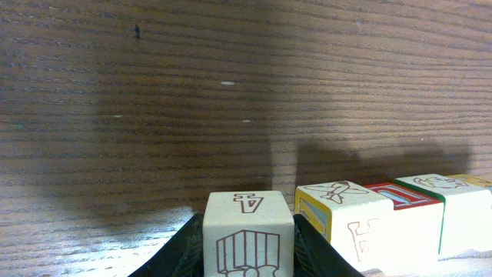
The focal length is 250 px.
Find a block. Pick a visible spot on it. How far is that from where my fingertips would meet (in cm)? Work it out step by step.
Where the fingertips would meet: at (245, 227), depth: about 9.5 cm
Block: at (248, 220), depth: about 7.9 cm
Ahead = object depth - fingertip depth = 7.9 - 9.5 = -1.6 cm
Right of the fingertips: about 0.1 cm
Down from the fingertips: about -0.8 cm
Distance = sqrt(ahead^2 + right^2 + down^2) = sqrt((-1.6)^2 + 0.1^2 + (-0.8)^2) = 1.8 cm
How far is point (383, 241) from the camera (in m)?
0.103
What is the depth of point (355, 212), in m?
0.097
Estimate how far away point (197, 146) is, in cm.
10.5
